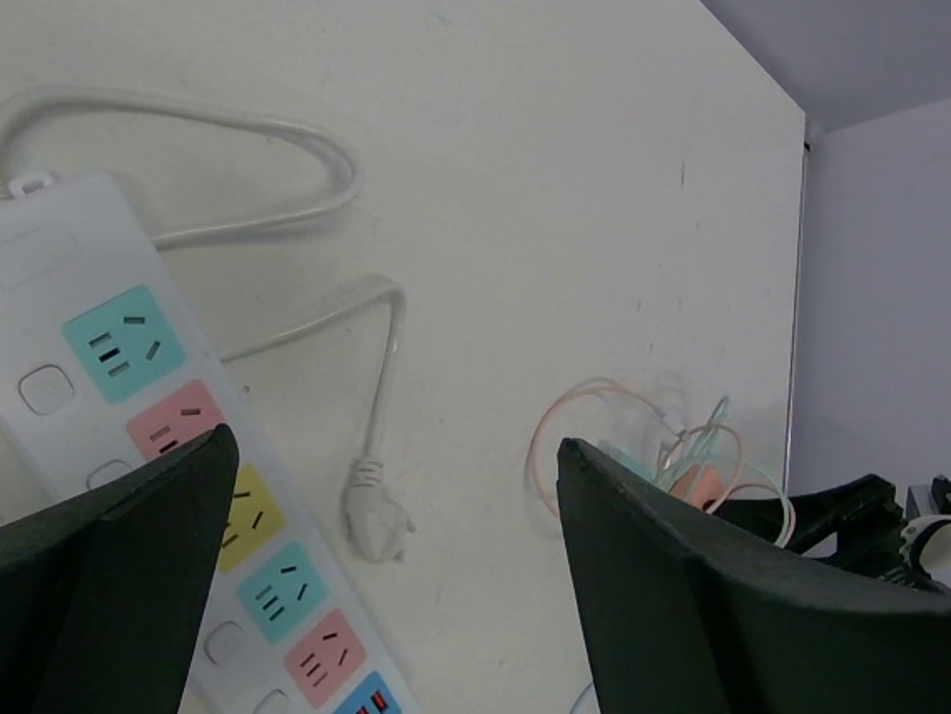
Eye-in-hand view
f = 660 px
What does the plug at (380, 524) measure across? [metres]
0.025
length the plug at (380, 524) please
[metres]
0.050
What's the camera's distance to the white power strip at (45, 295)? [metres]
0.225
